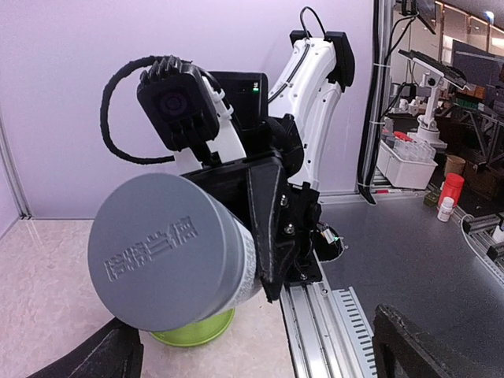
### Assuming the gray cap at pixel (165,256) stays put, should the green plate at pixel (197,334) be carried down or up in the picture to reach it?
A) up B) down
A)

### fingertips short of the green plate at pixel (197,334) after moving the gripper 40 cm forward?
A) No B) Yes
A)

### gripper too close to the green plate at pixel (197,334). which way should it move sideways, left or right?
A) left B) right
B)

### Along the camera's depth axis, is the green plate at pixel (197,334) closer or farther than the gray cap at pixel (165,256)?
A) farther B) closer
A)

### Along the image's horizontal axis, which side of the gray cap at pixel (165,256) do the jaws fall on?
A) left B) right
B)

